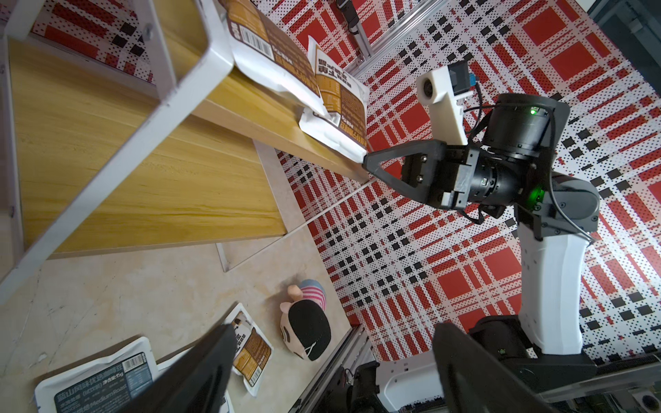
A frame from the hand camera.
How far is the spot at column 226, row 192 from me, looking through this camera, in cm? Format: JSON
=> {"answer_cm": 33.7}
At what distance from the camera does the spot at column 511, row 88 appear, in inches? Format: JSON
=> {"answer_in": 25.1}
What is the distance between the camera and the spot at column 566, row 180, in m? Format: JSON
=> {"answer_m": 0.267}
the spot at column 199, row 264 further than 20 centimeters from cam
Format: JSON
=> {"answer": true}
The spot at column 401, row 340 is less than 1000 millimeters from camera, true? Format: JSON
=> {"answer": true}
